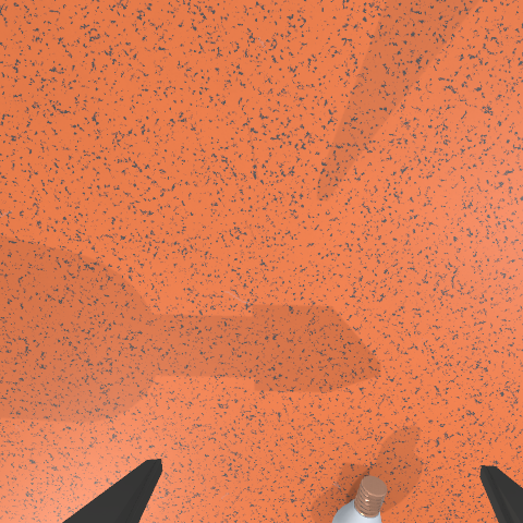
Lining up the fingers on the bulb means moving them 2 cm right and 5 cm down.
To line the gripper up with the point at (276, 500), it needs to move 2 cm left.
The planar move that aligns the end effector with the point at (2, 5) is 11 cm left and 14 cm up.
Getting the fingertips onto the point at (367, 49) requires moving 2 cm right, 13 cm up and 5 cm forward.
The along-axis distance from the fingertips to the point at (2, 5) works out to 5 cm.
Along the gripper's pointing direction, the bulb lies ahead of the fingertips by 4 cm.
Along the tool axis, the point at (276, 500) sits beyond the tool tip by 5 cm.
